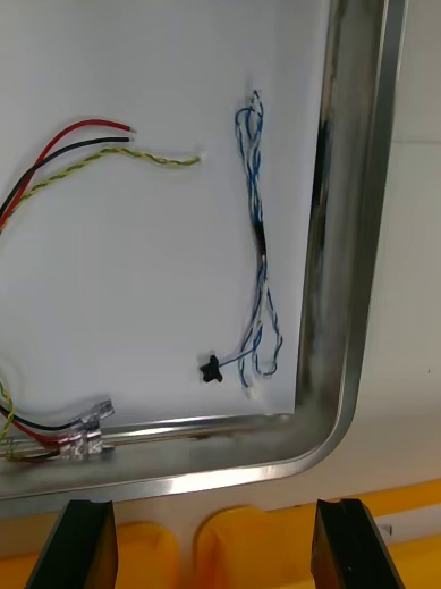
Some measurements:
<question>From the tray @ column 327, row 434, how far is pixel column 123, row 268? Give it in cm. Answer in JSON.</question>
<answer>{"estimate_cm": 13.9}</answer>
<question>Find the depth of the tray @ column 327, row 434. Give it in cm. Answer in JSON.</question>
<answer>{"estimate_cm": 24.1}</answer>
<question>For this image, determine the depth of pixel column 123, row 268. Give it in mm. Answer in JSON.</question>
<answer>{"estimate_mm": 217}</answer>
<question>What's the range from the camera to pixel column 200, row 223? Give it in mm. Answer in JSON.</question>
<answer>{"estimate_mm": 220}</answer>
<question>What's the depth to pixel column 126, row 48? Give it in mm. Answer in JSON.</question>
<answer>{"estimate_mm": 190}</answer>
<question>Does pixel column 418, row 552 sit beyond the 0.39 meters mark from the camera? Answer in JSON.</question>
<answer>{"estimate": false}</answer>
